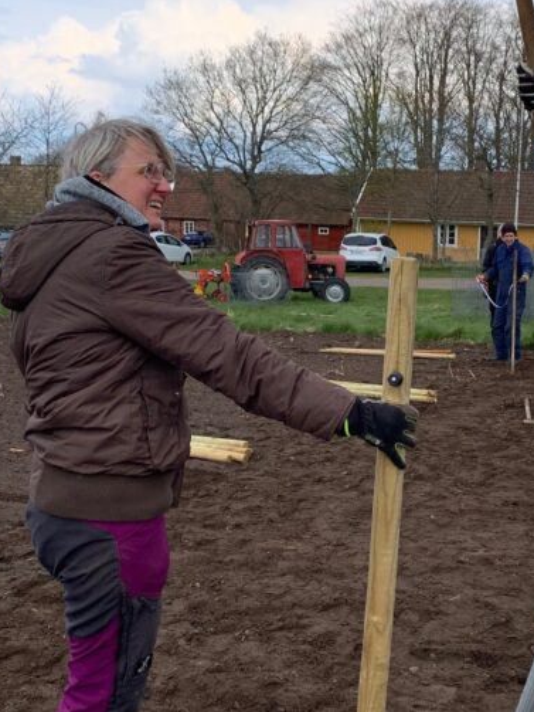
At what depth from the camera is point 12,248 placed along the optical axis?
10.2 feet

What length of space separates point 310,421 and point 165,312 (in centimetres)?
50

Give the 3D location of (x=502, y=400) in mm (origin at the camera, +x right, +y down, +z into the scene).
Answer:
(2771, 526, 12556)

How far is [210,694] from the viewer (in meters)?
4.64

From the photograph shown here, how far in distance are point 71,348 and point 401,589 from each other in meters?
3.44

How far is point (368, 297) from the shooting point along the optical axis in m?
31.7

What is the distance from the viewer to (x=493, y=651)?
4.99m

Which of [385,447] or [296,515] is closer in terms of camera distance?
[385,447]

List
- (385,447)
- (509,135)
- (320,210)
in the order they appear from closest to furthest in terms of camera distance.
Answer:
(385,447)
(509,135)
(320,210)

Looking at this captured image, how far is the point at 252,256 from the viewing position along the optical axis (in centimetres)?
2753

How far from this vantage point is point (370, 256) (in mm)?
48309

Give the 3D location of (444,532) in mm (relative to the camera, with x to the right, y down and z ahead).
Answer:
(1171, 1165, 7082)

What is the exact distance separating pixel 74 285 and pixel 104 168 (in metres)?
0.39

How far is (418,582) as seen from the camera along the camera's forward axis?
19.9ft

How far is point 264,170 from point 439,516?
51.6 m

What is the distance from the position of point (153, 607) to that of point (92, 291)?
37.0 inches

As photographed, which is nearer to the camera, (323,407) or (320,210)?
(323,407)

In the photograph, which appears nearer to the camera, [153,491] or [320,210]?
[153,491]

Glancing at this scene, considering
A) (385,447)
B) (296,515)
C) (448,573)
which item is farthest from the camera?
(296,515)

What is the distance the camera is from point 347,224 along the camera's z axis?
193ft

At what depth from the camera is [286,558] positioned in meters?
6.50

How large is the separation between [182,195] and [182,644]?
62.8 metres

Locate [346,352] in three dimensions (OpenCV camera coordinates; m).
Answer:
(1.26, -0.06, 16.99)
